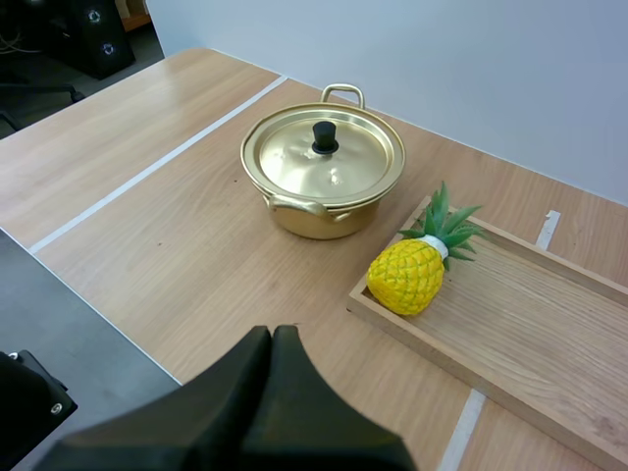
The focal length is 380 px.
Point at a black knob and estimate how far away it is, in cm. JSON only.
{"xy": [326, 144], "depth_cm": 38.2}
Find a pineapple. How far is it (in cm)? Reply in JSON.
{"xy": [404, 277], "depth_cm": 30.9}
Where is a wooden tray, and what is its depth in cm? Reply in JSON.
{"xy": [522, 324], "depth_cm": 34.3}
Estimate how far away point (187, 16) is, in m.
0.681
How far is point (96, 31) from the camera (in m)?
1.874
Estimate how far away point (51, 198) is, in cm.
45.6
